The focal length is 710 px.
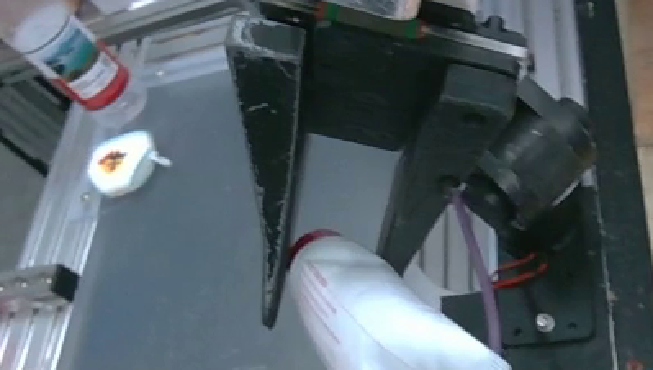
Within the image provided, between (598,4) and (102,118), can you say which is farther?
(102,118)

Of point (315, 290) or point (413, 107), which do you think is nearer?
point (315, 290)

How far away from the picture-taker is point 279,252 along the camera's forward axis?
0.255 m

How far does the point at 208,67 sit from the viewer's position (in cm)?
84.1

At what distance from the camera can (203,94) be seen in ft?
2.685

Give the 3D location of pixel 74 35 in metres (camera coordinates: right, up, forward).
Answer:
(-0.242, 0.146, 0.767)

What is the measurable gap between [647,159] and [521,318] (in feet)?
0.546

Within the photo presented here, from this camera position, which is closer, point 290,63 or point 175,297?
point 290,63

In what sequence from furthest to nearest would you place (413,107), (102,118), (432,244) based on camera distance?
(102,118) → (432,244) → (413,107)

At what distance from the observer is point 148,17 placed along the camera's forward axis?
1002 millimetres

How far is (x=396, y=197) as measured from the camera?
243 millimetres

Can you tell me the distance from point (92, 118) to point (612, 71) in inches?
22.61

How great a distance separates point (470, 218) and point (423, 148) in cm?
36.4

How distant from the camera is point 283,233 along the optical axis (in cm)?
25.1

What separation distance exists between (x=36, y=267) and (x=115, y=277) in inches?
3.17

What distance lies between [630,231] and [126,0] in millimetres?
757

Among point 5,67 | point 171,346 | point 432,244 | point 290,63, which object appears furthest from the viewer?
point 5,67

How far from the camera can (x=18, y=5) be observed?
743mm

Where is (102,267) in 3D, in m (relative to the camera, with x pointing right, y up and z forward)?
(-0.215, -0.083, 0.743)

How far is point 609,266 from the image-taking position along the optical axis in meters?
0.508

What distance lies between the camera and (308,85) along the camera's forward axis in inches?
9.26

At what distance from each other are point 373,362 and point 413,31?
0.312 ft

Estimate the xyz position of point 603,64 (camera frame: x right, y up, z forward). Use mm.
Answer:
(246, 109, 610)
